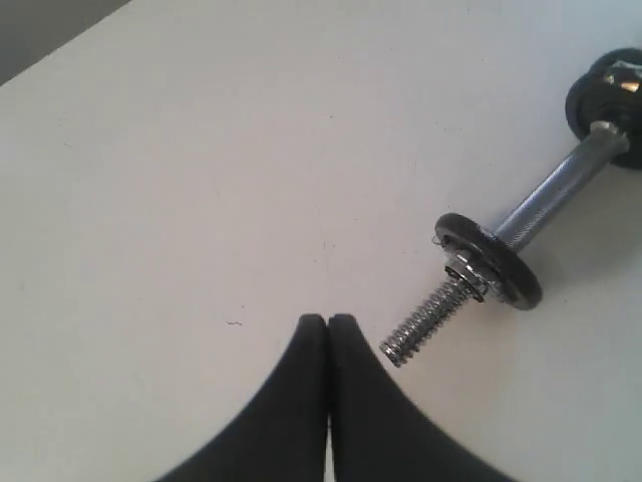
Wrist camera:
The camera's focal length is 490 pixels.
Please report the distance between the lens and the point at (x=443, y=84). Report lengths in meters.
roughly 0.490 m
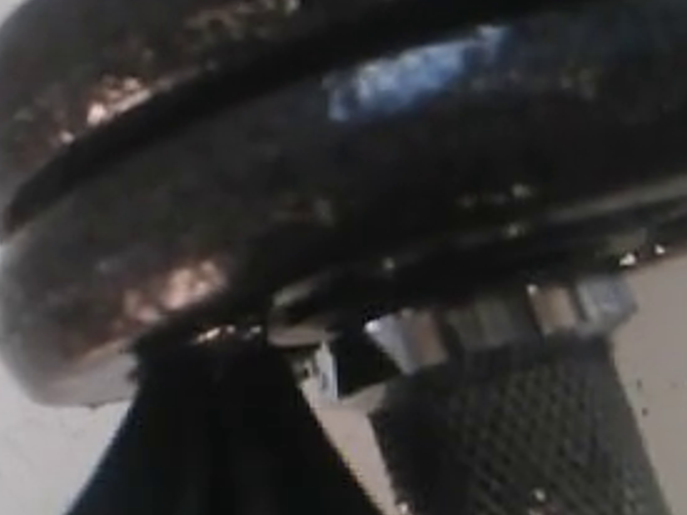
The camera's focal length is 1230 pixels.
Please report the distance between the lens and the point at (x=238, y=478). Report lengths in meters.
roughly 0.093 m
